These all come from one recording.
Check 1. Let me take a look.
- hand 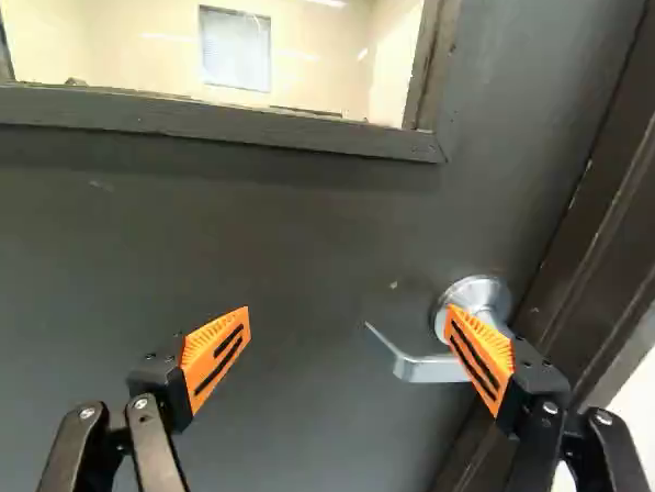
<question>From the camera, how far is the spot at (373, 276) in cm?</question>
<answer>24.0 cm</answer>
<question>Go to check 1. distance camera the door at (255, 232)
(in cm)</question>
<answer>21.2 cm</answer>
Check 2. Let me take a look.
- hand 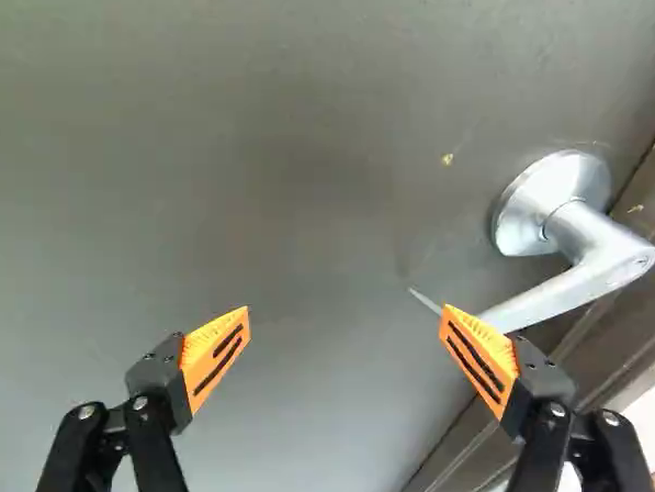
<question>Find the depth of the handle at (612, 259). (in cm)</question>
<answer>13.4 cm</answer>
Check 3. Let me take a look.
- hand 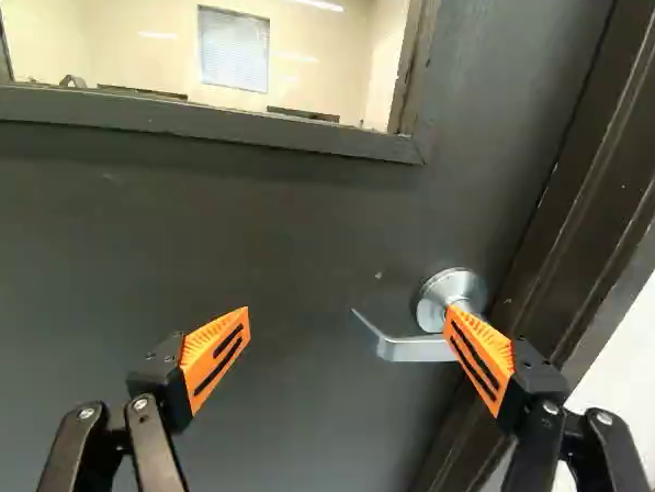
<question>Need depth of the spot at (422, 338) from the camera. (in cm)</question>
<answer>22.3 cm</answer>
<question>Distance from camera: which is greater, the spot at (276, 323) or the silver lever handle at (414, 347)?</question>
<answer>The spot at (276, 323)</answer>
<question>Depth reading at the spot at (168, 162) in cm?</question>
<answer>20.9 cm</answer>
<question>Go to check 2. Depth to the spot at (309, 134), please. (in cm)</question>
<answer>15.5 cm</answer>
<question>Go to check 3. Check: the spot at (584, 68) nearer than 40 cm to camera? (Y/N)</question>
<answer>Y</answer>
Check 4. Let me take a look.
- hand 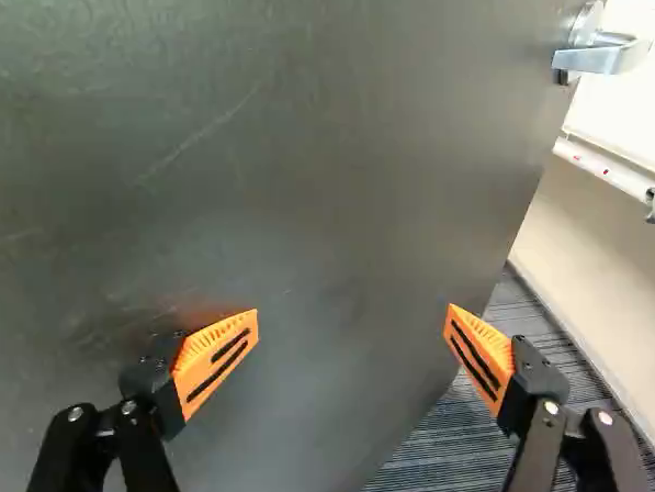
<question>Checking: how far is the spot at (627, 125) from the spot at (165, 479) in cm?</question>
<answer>112.3 cm</answer>
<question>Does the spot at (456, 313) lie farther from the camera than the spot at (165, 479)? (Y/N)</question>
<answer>Y</answer>
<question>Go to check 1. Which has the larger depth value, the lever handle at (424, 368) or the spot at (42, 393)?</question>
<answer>The spot at (42, 393)</answer>
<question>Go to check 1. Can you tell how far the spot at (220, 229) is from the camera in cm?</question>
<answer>20.8 cm</answer>
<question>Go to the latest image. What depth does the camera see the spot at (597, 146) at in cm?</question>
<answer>75.8 cm</answer>
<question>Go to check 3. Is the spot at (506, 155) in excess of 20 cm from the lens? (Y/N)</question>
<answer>Y</answer>
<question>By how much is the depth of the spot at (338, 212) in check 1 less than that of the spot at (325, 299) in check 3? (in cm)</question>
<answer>5.9 cm</answer>
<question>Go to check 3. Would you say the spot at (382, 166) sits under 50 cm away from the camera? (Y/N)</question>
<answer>Y</answer>
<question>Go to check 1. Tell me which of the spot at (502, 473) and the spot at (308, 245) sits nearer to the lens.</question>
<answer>The spot at (308, 245)</answer>
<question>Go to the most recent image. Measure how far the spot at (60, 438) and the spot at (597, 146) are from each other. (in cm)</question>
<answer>119.9 cm</answer>
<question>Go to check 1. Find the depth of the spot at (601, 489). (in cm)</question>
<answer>7.5 cm</answer>
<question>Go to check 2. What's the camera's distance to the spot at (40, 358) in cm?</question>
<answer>23.2 cm</answer>
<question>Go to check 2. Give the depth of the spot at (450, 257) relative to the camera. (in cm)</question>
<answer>21.2 cm</answer>
